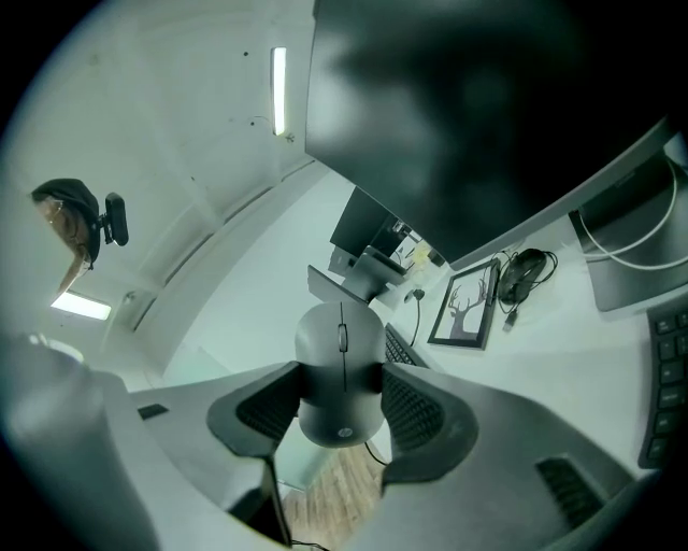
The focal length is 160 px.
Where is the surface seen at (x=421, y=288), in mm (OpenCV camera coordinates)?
(251, 30, 490)

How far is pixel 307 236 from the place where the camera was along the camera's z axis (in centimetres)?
250.3

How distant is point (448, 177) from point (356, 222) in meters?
0.77

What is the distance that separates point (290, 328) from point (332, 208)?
7.108 ft

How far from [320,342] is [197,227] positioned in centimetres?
330.1

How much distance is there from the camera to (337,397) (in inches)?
3.60

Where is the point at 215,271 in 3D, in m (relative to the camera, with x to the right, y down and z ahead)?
(-1.951, -0.119, 2.096)

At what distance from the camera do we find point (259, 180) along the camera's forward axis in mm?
2742

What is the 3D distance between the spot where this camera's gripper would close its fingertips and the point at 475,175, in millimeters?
206

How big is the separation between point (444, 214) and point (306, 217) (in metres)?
2.78

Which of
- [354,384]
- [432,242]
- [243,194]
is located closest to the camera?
[354,384]

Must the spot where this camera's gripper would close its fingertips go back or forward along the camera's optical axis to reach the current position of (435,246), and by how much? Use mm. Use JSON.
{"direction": "forward", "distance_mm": 113}

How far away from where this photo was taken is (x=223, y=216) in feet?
8.11

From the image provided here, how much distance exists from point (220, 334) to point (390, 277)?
7.275 feet

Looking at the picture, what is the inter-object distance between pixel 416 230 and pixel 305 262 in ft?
7.21

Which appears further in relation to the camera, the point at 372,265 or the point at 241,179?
the point at 241,179

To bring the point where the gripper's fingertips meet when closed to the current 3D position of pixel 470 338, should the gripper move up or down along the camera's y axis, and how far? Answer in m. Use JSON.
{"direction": "down", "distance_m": 0.055}

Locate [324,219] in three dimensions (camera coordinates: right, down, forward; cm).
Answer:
(-33.9, -104.5, 269.1)

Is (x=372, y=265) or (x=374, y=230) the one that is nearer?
(x=372, y=265)

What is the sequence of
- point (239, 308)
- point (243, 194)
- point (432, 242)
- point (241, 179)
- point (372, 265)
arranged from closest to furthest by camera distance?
point (432, 242) → point (372, 265) → point (239, 308) → point (241, 179) → point (243, 194)

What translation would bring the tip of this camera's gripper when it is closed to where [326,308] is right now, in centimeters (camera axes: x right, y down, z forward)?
(-0.5, -3.4, 0.1)

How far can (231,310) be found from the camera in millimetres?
1911

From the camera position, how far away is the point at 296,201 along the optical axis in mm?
2808

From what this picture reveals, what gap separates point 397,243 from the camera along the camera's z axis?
862mm

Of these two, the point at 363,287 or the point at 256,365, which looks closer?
the point at 363,287

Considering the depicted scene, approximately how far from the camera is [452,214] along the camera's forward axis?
0.547 feet

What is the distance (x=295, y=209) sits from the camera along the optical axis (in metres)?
2.73
